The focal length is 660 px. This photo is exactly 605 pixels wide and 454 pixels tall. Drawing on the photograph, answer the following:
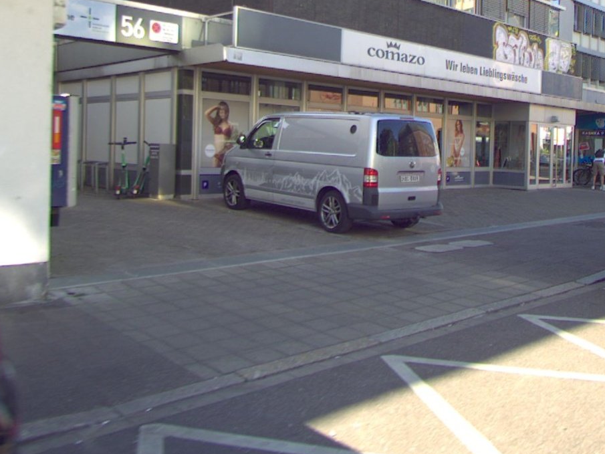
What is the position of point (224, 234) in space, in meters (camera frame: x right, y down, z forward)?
(-1.14, 0.10, 10.02)

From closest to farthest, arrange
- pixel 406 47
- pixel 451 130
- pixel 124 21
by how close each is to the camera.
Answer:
pixel 124 21, pixel 406 47, pixel 451 130

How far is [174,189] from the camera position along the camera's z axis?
47.0ft

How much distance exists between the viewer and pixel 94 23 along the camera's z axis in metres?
12.4

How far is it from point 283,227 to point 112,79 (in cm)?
757

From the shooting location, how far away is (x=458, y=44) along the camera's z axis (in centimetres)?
1880

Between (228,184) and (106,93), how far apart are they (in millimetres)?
5356

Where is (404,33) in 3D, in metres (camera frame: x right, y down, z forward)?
(2.73, -4.95, 17.23)

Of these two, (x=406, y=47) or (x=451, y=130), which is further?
(x=451, y=130)

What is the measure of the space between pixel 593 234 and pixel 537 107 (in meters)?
10.6

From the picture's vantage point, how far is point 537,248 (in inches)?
386

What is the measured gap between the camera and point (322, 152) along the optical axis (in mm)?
10962

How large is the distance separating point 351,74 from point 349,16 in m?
1.88

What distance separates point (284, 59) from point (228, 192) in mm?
2882

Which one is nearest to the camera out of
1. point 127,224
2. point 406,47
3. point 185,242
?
point 185,242

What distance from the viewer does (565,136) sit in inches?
880

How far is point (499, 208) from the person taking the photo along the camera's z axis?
15145 mm

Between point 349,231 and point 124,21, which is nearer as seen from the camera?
point 349,231

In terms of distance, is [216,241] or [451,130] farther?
[451,130]

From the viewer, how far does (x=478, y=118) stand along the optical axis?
21.1m

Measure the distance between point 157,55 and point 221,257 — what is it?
7.62 meters

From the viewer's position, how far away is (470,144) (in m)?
21.0

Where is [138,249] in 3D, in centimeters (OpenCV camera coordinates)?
(-211, 27, 877)
